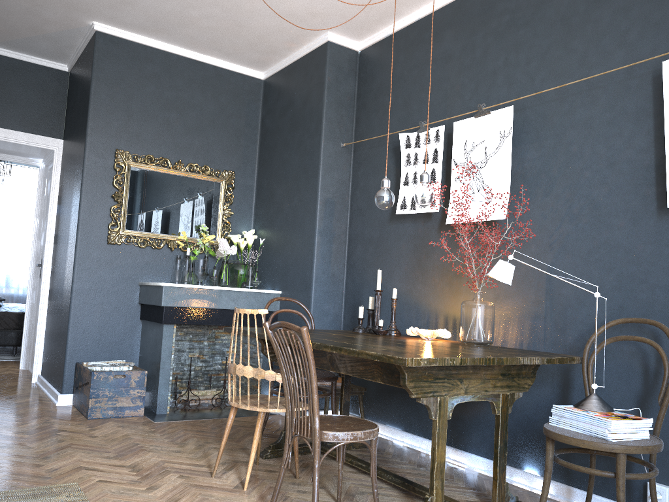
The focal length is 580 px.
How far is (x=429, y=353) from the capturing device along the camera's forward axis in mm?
2312

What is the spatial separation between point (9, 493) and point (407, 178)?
112 inches

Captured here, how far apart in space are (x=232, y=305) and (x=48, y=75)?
9.70 feet

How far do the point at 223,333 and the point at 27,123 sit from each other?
2.67 meters

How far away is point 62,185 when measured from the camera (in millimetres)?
5293

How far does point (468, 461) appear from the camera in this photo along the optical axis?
11.0 feet

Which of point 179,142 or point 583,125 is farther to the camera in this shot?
point 179,142

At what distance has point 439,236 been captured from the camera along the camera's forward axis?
12.3 ft

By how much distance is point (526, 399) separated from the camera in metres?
3.10

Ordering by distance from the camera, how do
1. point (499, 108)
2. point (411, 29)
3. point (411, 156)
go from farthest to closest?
point (411, 29), point (411, 156), point (499, 108)

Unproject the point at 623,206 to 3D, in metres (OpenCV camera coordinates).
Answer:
(1.37, -0.25, 2.75)

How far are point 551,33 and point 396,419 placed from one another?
2565 millimetres

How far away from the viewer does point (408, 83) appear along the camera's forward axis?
4158 mm

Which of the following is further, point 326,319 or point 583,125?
point 326,319

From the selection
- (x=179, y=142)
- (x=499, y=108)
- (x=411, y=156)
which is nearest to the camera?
(x=499, y=108)

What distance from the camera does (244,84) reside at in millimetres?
5347

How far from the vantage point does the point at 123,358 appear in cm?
468

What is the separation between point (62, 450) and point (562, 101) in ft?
10.9

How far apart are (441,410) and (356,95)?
3.03 meters

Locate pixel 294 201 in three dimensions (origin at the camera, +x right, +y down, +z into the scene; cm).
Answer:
(-32, -48, 476)

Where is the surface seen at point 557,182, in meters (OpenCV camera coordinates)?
(1.18, -0.41, 3.07)

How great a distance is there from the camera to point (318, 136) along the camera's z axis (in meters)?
4.54
